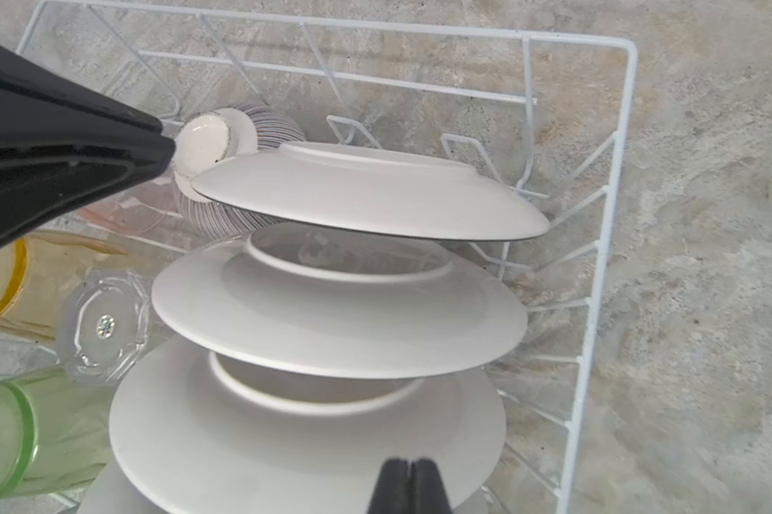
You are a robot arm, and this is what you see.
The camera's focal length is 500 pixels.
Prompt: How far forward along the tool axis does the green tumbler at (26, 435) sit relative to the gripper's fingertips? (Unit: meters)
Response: around 0.142 meters

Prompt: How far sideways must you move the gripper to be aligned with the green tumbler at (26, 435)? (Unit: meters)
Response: 0.217 meters to the left

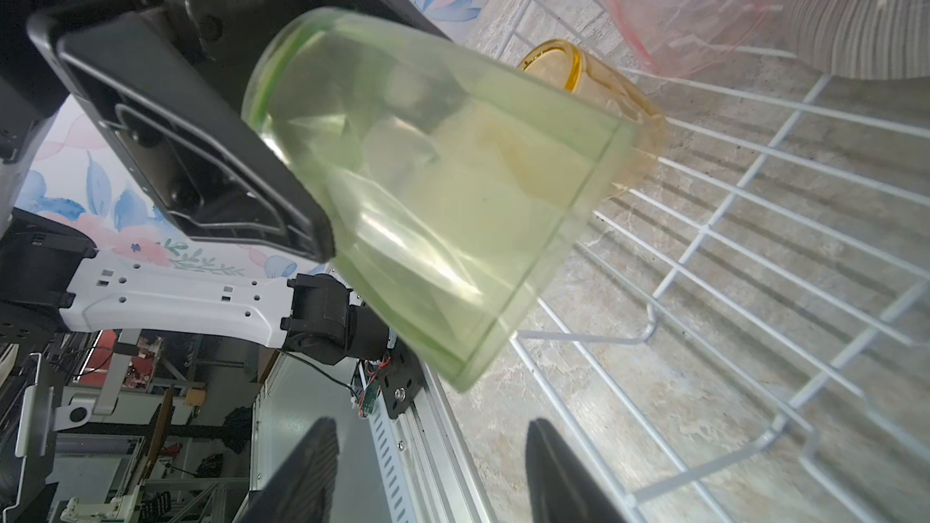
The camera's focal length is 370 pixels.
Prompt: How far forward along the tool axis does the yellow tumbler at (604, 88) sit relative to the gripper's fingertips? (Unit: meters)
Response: around 0.179 meters

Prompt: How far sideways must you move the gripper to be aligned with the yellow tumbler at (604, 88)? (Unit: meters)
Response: 0.111 meters to the right

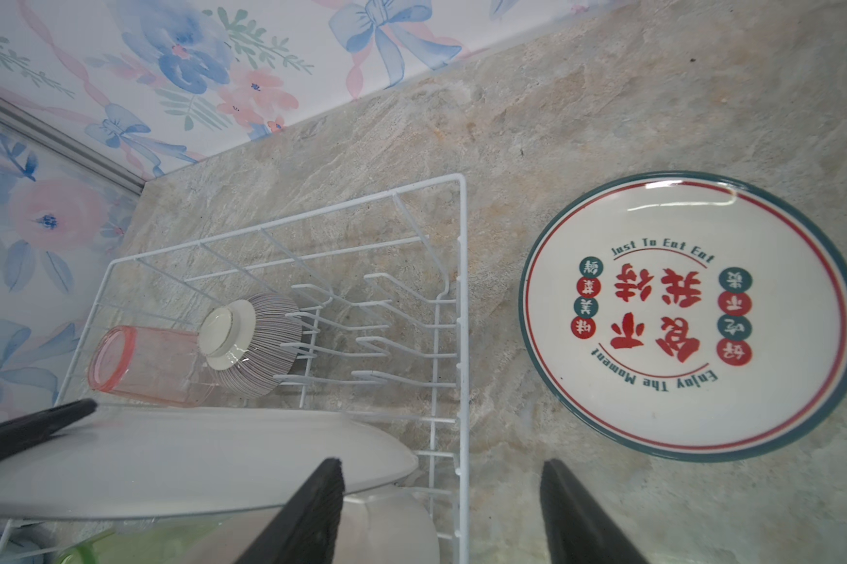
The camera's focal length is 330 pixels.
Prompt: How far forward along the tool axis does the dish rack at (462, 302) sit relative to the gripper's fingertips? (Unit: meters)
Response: around 0.112 meters

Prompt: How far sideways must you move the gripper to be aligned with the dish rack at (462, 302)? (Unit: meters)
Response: 0.015 meters to the right

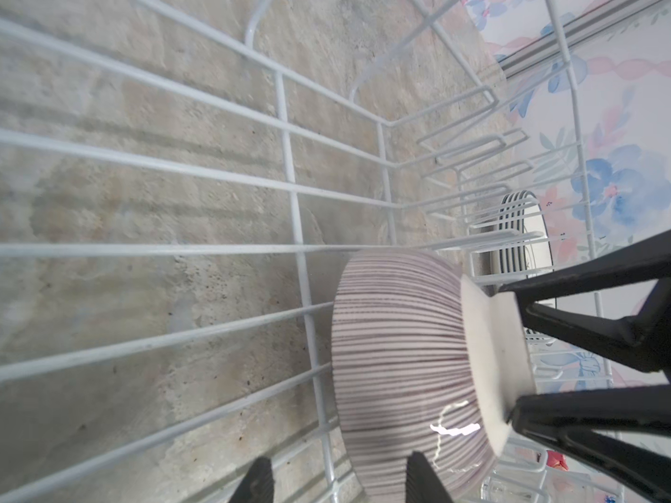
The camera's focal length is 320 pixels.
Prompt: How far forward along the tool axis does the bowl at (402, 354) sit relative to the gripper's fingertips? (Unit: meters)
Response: around 0.024 meters

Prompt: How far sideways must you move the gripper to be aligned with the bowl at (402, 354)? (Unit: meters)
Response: 0.024 meters to the right

